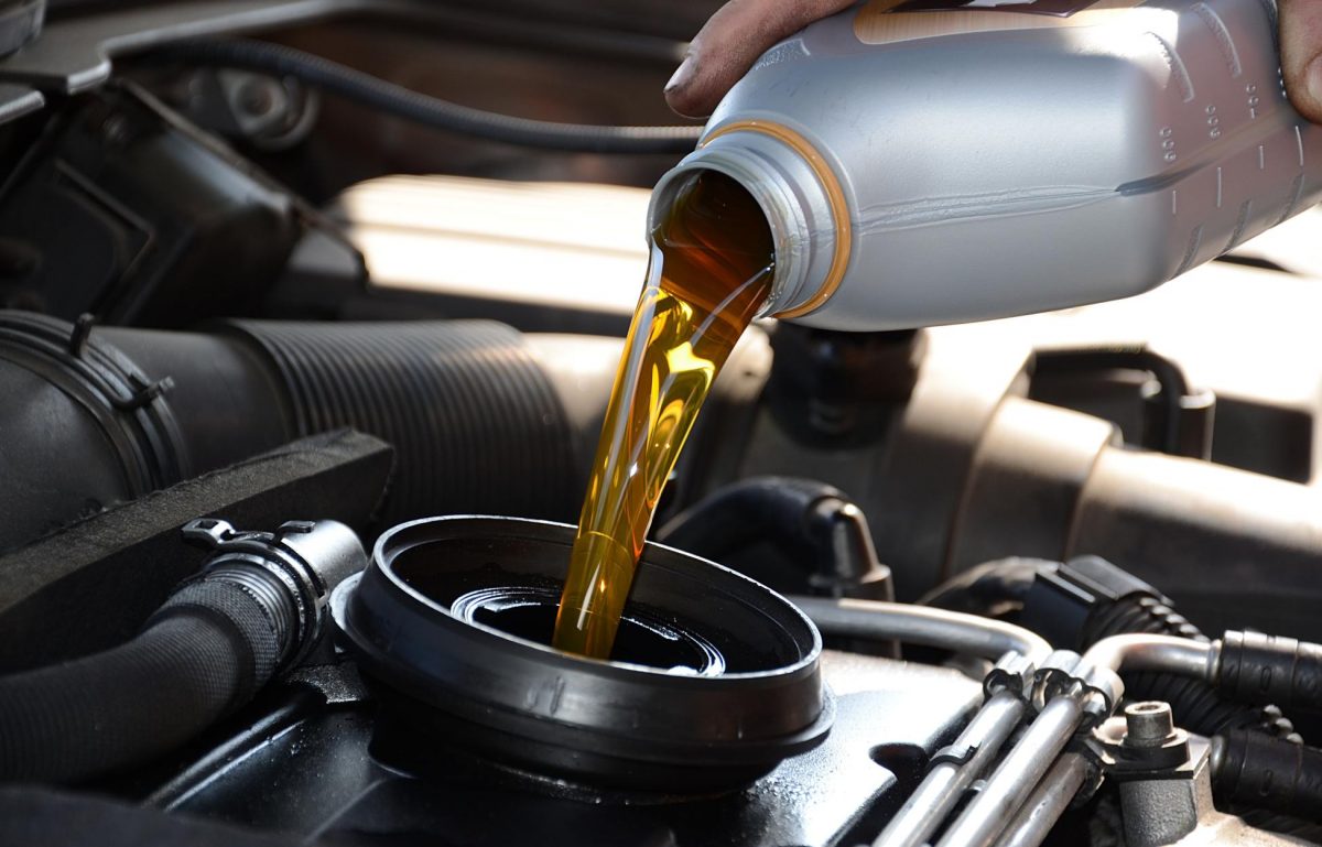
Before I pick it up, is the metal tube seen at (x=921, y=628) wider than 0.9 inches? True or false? False
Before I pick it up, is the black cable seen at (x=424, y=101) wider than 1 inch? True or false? False
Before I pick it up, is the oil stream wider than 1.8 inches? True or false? False
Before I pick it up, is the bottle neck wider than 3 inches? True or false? False
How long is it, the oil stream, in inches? Roughly 4.4 inches
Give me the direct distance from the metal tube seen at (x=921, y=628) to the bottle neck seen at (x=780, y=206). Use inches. Roughly 5.9 inches
